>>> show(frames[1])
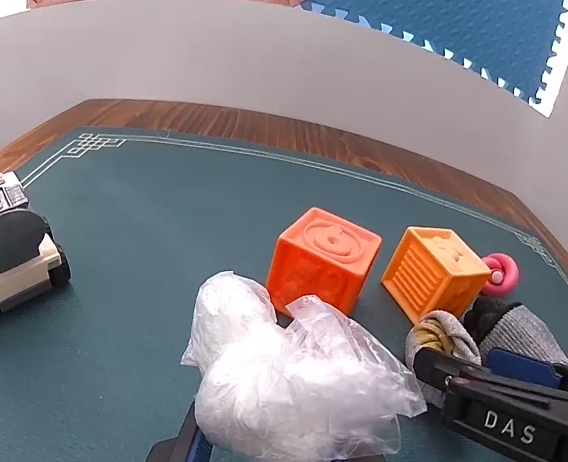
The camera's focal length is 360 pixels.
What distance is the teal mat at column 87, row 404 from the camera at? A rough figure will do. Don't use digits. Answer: One hundred forty-three millimetres
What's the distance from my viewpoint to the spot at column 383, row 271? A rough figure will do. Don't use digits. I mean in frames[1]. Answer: Three hundred millimetres
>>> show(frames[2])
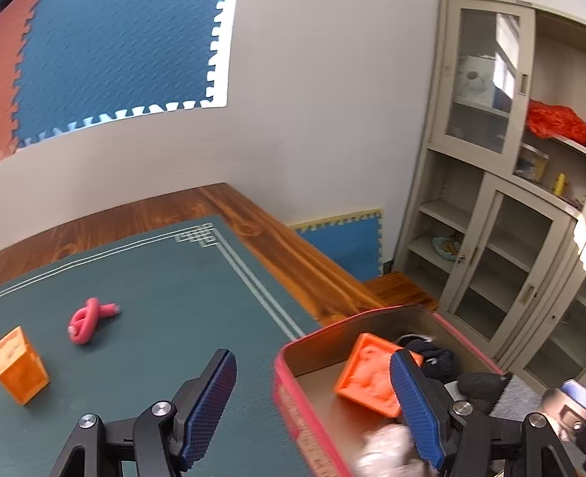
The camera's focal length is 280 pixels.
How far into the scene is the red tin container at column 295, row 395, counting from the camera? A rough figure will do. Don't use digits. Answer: One hundred seventy-two millimetres
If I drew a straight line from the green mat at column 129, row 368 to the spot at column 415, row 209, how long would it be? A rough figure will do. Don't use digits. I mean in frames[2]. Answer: One thousand four hundred fifty-two millimetres
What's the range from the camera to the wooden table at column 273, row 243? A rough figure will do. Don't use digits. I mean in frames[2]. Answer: Four hundred eighty-five millimetres
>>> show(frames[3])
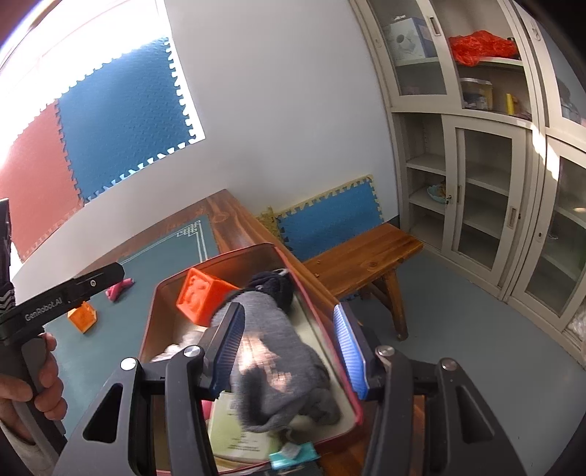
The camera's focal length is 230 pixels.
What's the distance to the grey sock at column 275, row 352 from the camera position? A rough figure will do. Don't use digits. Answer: One hundred fifteen millimetres
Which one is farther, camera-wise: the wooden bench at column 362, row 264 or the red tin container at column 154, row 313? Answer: The wooden bench
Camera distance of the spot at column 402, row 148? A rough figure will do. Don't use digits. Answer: One thousand one hundred seventeen millimetres
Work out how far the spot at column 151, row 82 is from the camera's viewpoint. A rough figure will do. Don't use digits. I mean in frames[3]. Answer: Five hundred seventy-two millimetres
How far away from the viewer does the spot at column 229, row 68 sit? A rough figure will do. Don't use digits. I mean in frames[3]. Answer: Six hundred fifty-eight millimetres
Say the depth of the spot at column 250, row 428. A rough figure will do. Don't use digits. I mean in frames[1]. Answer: Eighty-one millimetres
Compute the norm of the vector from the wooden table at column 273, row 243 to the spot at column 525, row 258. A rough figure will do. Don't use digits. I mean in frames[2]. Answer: One thousand two hundred forty-four millimetres
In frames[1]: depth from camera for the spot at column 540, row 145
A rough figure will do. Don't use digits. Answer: Seven hundred three millimetres
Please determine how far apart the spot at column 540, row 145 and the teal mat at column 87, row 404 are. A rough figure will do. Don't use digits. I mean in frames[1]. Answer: Nine hundred seventy millimetres
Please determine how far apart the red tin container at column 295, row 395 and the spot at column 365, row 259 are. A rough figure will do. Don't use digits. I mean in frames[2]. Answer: One thousand one hundred fifty-six millimetres
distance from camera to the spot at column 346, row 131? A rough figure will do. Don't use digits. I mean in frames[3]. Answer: Nine hundred eighty-two millimetres
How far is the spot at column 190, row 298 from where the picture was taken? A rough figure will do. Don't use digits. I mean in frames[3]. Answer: Two hundred thirty-nine millimetres
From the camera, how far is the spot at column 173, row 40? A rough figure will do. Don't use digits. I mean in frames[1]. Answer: Six hundred thirteen millimetres
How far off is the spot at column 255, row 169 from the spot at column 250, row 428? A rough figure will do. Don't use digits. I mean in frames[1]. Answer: Three hundred sixty-four millimetres
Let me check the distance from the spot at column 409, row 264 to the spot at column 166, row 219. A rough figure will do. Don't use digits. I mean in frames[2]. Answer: One thousand four hundred thirty-nine millimetres
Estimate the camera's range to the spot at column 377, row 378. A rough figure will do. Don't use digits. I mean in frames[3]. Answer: Sixty-five millimetres
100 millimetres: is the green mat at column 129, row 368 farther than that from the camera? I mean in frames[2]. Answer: Yes
